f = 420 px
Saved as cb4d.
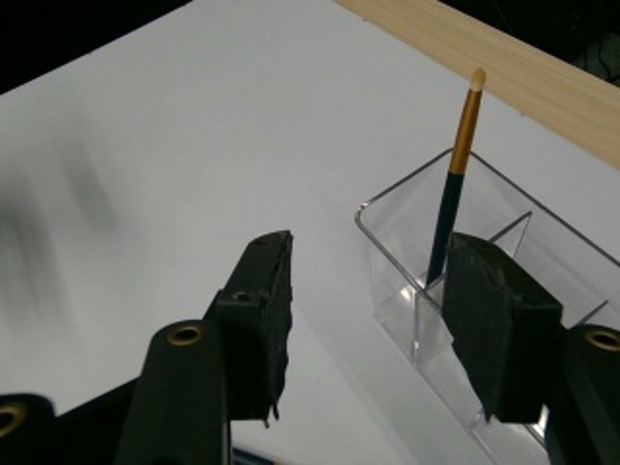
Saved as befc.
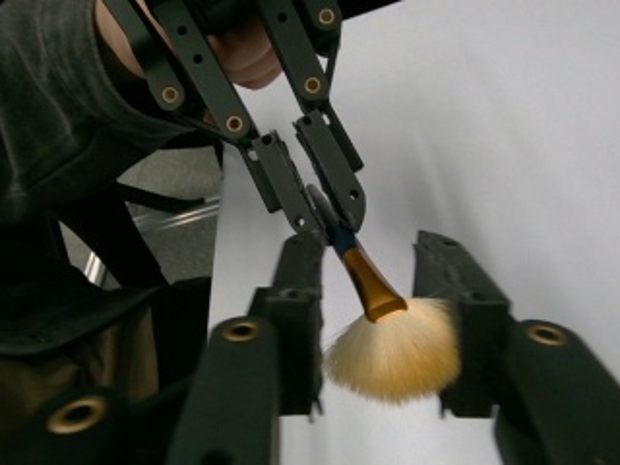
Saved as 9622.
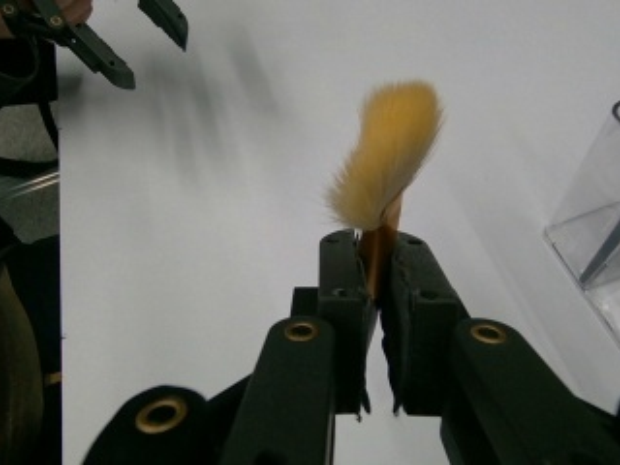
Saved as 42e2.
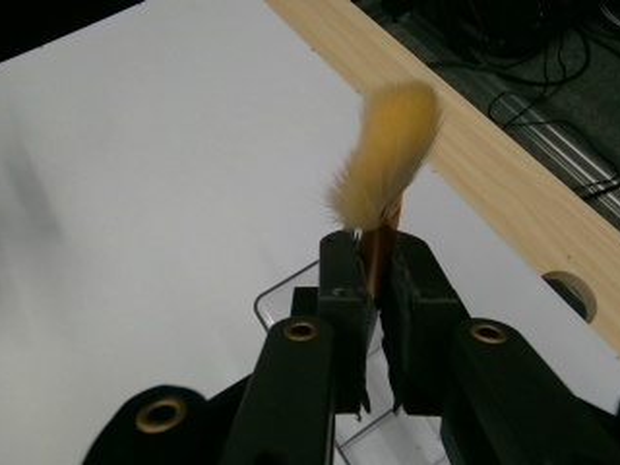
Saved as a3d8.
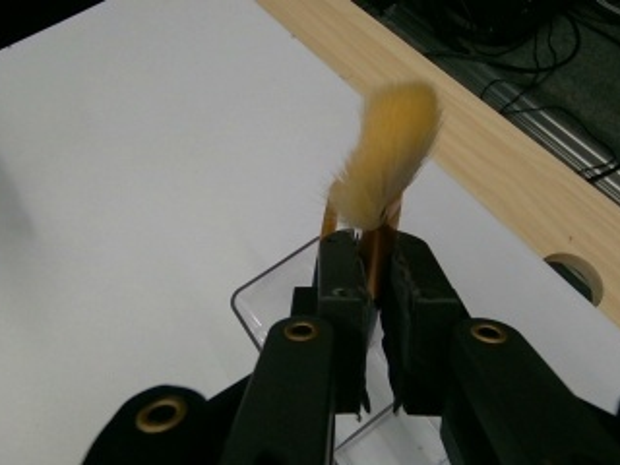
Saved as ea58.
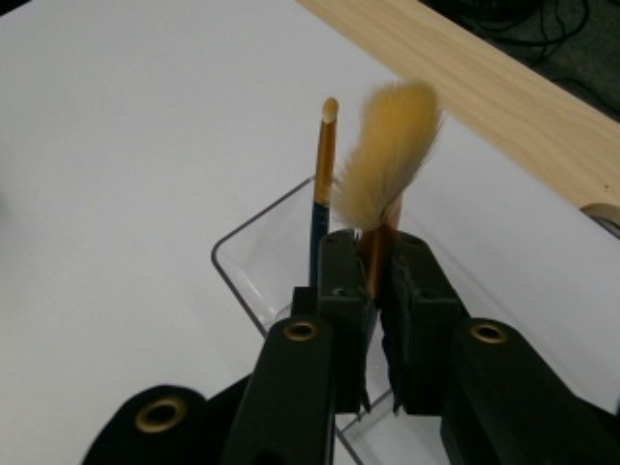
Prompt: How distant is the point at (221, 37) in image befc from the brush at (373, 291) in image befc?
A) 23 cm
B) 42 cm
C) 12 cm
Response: C

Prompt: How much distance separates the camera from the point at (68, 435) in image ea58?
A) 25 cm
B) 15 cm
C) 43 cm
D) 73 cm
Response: A

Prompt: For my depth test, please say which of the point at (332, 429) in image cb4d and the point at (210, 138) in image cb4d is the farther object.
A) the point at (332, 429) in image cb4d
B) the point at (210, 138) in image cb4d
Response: B

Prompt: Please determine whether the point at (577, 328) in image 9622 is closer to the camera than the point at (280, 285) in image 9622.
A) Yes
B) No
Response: A

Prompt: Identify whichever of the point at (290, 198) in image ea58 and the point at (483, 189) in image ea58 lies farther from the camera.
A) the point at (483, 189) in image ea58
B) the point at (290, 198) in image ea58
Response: A

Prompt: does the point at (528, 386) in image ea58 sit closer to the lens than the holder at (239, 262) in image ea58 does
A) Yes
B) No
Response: A

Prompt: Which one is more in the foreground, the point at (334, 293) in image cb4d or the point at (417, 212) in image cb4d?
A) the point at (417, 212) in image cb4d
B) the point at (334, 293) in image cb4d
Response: A

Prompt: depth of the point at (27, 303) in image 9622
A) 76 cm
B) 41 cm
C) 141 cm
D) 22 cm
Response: B

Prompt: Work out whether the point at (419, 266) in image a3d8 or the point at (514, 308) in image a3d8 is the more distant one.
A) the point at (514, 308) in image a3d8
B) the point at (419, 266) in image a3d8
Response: A

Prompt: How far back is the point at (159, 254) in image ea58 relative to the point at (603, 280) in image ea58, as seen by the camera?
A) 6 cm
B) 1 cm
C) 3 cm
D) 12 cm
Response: A

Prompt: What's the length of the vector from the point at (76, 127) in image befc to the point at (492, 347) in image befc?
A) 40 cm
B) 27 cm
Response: B

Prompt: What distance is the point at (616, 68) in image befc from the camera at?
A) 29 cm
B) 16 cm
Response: A

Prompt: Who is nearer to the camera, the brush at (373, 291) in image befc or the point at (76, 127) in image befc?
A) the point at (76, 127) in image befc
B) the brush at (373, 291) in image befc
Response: B

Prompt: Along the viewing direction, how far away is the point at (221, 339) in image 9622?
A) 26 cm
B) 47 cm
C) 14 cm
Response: A

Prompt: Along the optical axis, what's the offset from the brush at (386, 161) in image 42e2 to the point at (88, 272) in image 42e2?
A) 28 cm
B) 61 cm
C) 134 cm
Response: A

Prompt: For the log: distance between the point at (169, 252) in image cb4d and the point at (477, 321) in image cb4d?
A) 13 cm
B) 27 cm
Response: B

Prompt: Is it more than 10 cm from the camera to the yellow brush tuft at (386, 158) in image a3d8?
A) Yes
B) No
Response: B

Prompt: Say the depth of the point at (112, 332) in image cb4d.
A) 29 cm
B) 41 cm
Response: A

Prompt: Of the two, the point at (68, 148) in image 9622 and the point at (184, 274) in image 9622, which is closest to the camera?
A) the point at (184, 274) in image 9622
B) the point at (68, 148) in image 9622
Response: A

